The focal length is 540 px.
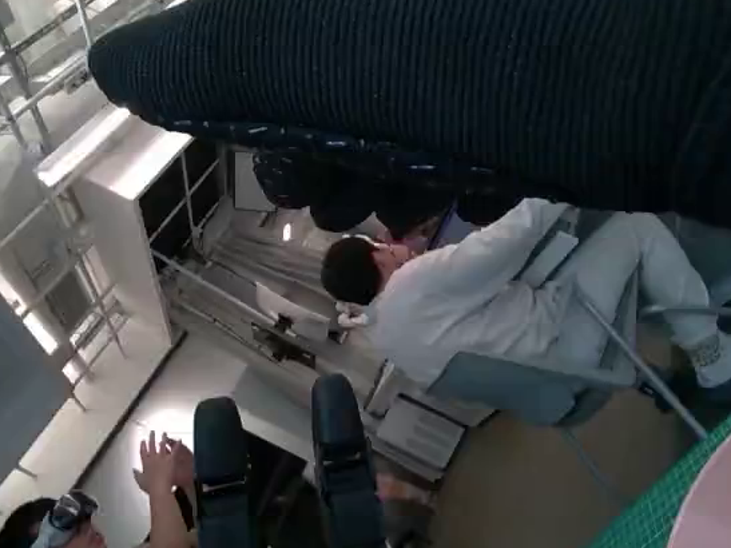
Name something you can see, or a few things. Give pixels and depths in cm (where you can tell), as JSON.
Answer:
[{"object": "bowl", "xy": [730, 535], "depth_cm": 29.8}, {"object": "glove", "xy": [476, 79]}]

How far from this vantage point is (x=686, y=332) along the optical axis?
1.402 metres

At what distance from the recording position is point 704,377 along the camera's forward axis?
1398 millimetres

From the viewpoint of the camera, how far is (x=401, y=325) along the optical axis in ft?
4.543

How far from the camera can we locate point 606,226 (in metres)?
1.473

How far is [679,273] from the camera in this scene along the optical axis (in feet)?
4.582

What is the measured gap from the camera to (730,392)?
1421mm

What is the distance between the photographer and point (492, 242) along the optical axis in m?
1.313

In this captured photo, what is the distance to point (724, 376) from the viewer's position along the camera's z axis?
4.510 ft
